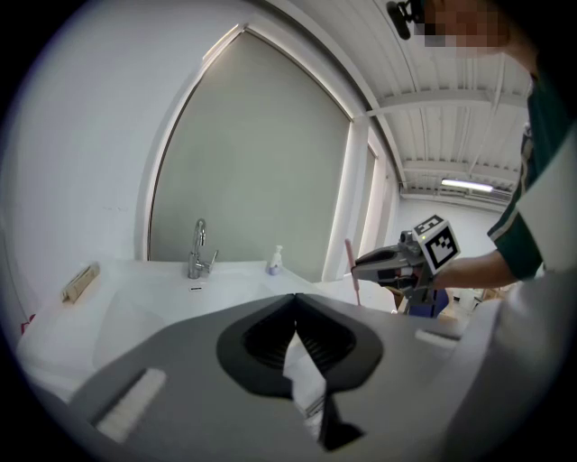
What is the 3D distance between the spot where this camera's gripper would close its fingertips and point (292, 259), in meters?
1.023

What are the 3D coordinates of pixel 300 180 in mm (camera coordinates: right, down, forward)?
(95, -387, 1011)

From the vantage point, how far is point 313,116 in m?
0.954

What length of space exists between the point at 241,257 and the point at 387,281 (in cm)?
77.0

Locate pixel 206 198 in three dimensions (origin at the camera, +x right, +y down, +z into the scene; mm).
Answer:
(-418, -164, 628)

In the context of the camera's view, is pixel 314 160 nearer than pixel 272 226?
No

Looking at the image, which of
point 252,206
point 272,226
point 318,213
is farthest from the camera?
point 318,213

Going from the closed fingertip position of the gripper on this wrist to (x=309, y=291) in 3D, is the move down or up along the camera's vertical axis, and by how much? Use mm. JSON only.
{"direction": "down", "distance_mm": 231}

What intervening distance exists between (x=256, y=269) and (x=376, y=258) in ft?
1.982

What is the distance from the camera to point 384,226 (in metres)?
2.486

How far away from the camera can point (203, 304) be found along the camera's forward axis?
1.468 ft

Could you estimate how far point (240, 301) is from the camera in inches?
22.10

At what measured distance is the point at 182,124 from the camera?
1.520 feet

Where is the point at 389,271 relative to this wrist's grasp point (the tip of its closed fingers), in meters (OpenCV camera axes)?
(0.164, 0.015, 0.084)

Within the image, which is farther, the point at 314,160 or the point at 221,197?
the point at 314,160

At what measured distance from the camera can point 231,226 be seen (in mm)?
738

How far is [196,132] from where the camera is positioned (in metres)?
0.517

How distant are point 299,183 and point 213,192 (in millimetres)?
626

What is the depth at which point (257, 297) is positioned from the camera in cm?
59.6

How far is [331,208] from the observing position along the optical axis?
1346 mm

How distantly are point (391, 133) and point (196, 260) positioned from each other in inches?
101.13

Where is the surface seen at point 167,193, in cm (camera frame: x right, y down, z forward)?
(-56.8, -17.6, 50.1)

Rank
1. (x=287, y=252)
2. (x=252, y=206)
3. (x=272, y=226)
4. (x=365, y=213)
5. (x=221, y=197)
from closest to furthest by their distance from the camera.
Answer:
(x=221, y=197) → (x=252, y=206) → (x=272, y=226) → (x=287, y=252) → (x=365, y=213)

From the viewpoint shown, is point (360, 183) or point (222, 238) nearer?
point (222, 238)

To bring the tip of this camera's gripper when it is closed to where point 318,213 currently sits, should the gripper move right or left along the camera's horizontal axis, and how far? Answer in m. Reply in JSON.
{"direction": "right", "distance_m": 0.271}

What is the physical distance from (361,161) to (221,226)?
150.5cm

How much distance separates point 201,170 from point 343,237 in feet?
4.379
